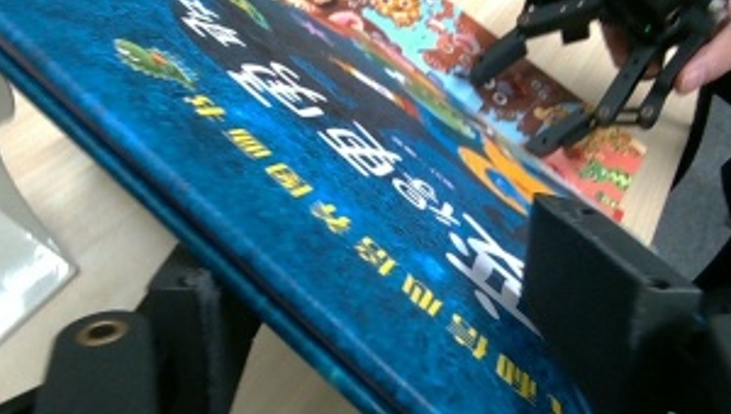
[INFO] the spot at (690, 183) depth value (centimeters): 149.4
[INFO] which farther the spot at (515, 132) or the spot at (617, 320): spot at (515, 132)
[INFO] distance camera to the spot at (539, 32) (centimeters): 33.2
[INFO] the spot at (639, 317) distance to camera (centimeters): 7.4
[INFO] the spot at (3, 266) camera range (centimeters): 24.0
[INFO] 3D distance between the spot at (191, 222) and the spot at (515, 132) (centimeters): 30.1
